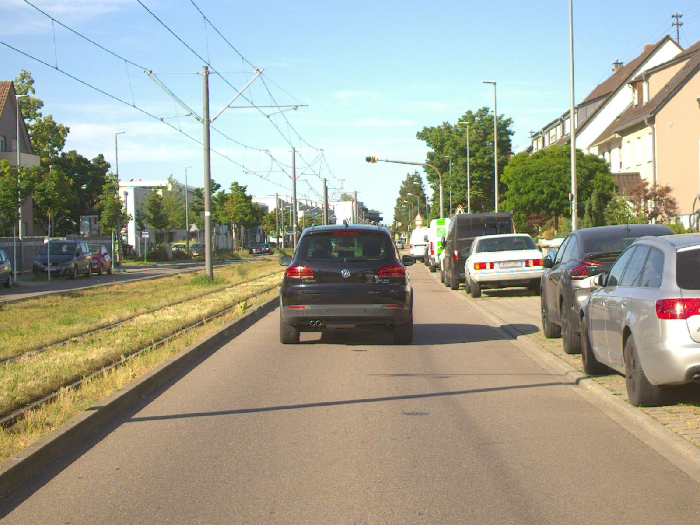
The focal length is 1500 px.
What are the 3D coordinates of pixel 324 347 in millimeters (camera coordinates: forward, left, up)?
(20078, 338, -1134)

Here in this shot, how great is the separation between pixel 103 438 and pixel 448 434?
2.64 metres

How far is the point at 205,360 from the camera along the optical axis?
1797 cm

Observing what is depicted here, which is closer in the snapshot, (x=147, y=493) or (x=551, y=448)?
(x=147, y=493)

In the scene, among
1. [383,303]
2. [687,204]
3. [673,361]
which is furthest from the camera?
[687,204]

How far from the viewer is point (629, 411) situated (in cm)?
1301

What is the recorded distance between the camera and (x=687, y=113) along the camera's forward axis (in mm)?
62121

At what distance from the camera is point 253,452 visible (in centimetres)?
1056

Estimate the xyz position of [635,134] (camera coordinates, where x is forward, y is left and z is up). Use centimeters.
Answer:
(7262, -1384, 614)

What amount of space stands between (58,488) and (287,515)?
167 cm

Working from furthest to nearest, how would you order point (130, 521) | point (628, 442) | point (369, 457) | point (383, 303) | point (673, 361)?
1. point (383, 303)
2. point (673, 361)
3. point (628, 442)
4. point (369, 457)
5. point (130, 521)

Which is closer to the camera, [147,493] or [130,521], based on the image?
[130,521]

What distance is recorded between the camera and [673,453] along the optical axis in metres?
10.5

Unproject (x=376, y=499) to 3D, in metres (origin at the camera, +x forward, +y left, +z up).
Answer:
(8.84, -0.16, -1.39)

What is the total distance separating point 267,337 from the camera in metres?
22.0

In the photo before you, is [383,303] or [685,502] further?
[383,303]

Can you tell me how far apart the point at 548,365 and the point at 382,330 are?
3306mm

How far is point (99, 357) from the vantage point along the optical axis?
18387 mm

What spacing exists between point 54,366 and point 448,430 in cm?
671

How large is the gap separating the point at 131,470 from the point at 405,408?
13.3ft

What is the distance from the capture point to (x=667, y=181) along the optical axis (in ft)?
186

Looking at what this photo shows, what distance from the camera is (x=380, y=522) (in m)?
8.03

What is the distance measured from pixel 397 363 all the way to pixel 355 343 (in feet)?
10.3
